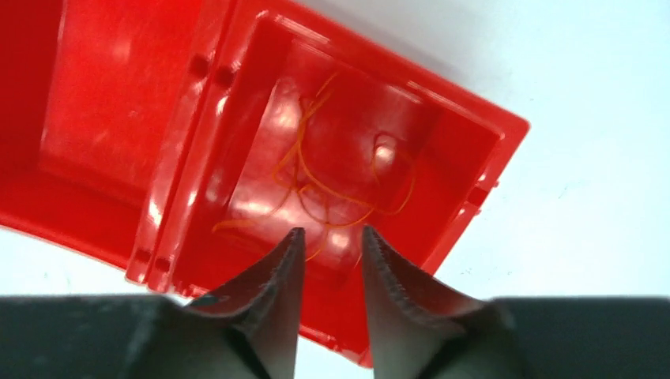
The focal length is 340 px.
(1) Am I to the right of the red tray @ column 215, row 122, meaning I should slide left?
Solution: Yes.
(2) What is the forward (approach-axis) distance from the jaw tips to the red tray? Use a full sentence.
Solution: Moving straight along its axis, the tool tip reaches the level of the red tray after 0.024 meters.
